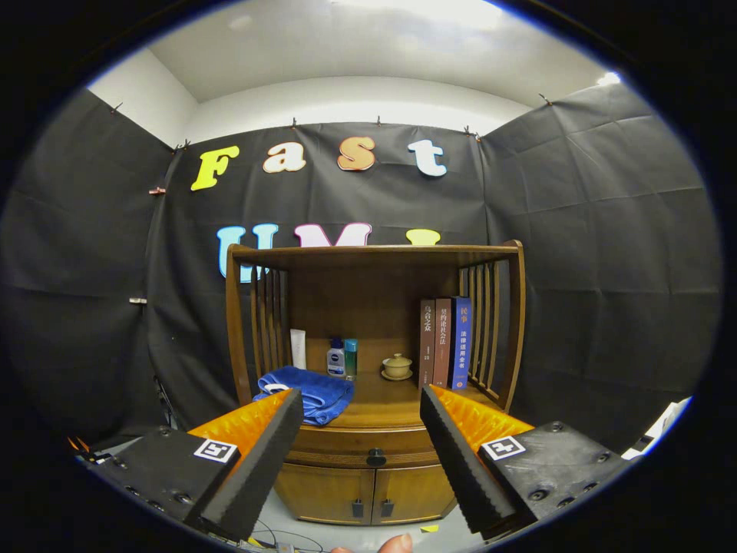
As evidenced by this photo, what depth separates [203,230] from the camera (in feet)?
3.565

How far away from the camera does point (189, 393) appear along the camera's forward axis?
0.993 meters

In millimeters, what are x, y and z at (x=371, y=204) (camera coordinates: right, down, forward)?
(15, -413, 1216)

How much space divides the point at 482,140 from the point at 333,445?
1908 mm

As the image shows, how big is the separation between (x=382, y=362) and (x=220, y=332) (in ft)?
2.753

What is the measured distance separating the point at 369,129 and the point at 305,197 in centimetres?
65.5

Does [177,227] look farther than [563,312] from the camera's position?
Yes

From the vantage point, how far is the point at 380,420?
0.445m

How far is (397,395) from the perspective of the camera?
57.5 centimetres

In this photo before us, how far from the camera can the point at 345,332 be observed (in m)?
0.772

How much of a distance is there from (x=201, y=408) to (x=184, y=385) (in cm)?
18.6

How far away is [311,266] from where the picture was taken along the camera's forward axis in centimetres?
63.3

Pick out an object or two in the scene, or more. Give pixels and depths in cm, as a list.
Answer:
- blue towel [315, 391]: 47.9 cm
- drawer [365, 445]: 40.5 cm
- wooden cabinet [372, 368]: 76.2 cm
- countertop [391, 402]: 53.1 cm

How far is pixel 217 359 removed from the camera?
1057 millimetres

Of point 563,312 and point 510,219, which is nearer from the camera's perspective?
point 563,312

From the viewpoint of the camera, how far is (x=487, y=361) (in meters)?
0.564

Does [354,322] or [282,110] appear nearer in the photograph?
[354,322]

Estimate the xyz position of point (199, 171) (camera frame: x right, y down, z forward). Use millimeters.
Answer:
(-973, -719, 1102)
